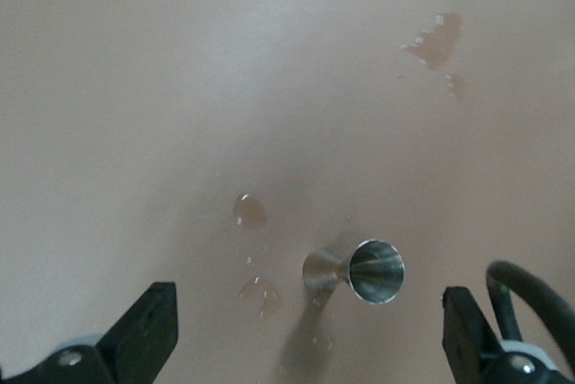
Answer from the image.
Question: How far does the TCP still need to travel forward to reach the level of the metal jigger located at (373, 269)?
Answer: 19.5 centimeters

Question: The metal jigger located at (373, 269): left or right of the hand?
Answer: Right

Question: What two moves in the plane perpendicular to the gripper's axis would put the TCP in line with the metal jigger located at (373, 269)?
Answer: Right: 3.8 centimeters / down: 6.2 centimeters

